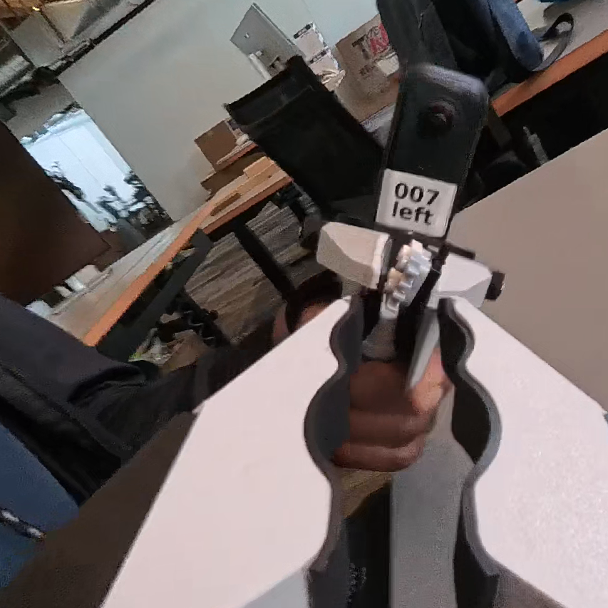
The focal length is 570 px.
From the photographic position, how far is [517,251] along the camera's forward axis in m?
0.469

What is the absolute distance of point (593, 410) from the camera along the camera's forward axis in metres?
0.088

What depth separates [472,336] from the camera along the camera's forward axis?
0.112m

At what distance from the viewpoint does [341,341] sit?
11.8 centimetres

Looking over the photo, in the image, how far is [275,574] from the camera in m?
0.068

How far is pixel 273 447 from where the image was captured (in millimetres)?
88

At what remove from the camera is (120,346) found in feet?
5.416

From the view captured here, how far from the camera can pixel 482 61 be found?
1.020 m
